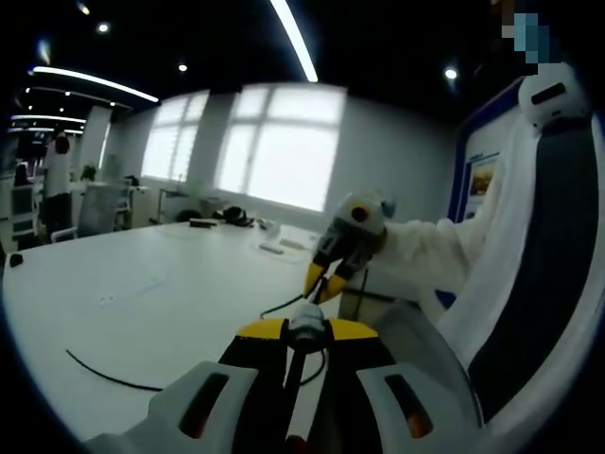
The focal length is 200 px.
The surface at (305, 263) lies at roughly 43.7 in from the camera.
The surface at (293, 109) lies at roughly 93.9 in from the camera.
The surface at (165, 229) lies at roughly 41.4 in from the camera.
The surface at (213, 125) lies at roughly 103.7 in from the camera.
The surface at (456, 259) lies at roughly 12.3 in from the camera.
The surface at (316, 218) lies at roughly 100.1 in from the camera.
